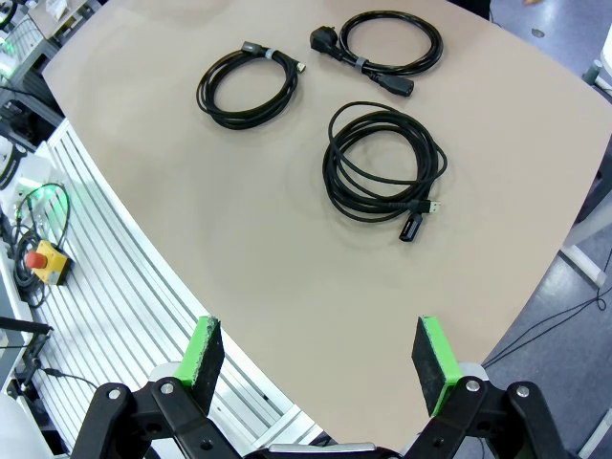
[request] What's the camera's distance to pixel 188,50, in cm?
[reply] 54.3 centimetres or so.
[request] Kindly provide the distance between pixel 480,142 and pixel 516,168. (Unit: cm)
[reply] approx 5.6 centimetres
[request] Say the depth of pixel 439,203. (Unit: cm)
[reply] Somewhere near 36.6 centimetres.
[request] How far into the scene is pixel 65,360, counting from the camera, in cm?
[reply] The camera is 60.1 centimetres from pixel 65,360.
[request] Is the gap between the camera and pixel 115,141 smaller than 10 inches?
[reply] no
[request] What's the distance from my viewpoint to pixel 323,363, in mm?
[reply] Around 352 millimetres.
